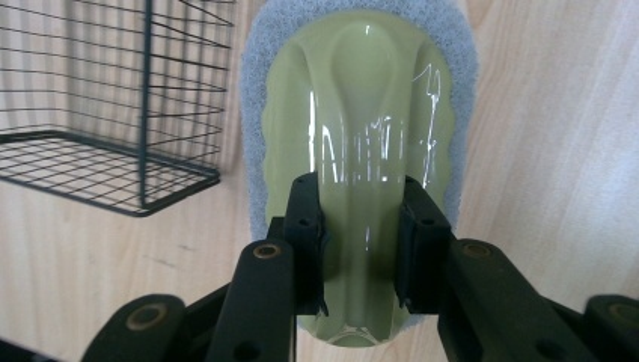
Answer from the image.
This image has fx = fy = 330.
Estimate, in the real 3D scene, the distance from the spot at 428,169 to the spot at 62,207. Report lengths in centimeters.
approx 31.7 centimeters
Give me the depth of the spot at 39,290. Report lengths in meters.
0.318 meters, roughly.
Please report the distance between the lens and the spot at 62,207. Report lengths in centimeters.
28.2 centimeters, roughly.
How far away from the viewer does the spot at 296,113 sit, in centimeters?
About 9.3 centimeters from the camera.
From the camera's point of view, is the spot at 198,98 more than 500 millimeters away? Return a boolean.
false
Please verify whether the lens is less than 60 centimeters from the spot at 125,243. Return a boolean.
true
